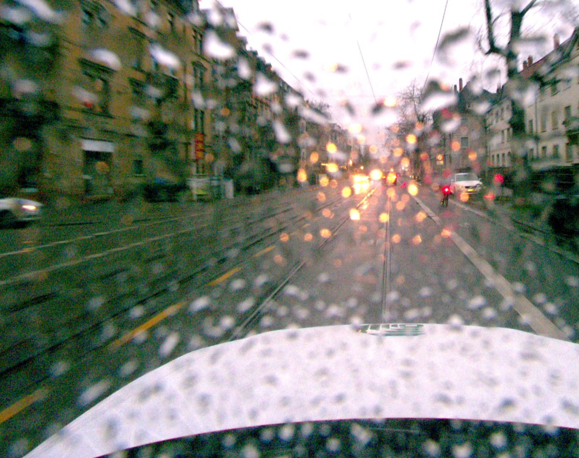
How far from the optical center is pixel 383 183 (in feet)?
154

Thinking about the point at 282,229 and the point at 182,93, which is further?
the point at 182,93

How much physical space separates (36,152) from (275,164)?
124 feet

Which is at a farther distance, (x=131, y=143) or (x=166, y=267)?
(x=131, y=143)

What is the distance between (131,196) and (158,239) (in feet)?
63.1

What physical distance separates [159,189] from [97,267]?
2143 cm

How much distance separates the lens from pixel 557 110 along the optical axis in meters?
30.6

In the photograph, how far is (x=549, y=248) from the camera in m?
7.49

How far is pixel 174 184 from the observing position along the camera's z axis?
105 ft

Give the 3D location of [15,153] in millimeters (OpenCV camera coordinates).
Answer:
(-12291, -3690, 22327)

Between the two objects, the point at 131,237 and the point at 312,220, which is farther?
the point at 312,220

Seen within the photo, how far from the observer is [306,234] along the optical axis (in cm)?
1153

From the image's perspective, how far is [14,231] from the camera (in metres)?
18.2

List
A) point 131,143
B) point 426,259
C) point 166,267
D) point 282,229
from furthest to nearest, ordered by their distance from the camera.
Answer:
point 131,143, point 282,229, point 166,267, point 426,259

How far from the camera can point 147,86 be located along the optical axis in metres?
31.3

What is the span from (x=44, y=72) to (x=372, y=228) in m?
20.6

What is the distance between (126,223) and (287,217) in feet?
23.0

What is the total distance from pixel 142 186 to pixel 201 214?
39.0 feet

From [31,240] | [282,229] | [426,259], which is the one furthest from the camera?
[31,240]

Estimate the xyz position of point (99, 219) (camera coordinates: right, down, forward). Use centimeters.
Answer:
(-783, -59, 2029)

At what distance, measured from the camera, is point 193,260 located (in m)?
8.56

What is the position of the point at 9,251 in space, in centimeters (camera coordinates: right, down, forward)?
(-647, 41, 1197)

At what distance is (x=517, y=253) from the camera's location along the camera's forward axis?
23.7ft
